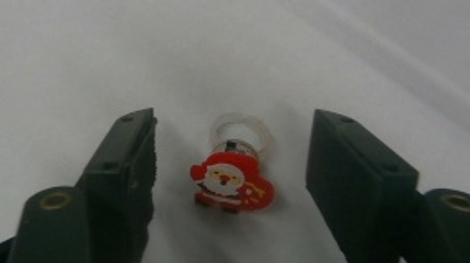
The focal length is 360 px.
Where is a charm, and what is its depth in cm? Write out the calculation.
Position in the image: (234, 189)
Endpoints: (192, 166), (258, 162)
Span in the image = √((258 − 192)² + (166 − 162)²) = 66 px
Actual span ≈ 2.0 cm
Distance from the camera = focal length × actual span ÷ span in the image = 360 × 2.0 ÷ 66 = 10.9 cm
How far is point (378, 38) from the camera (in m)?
0.15
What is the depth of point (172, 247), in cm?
11.3
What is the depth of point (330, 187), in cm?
8.5
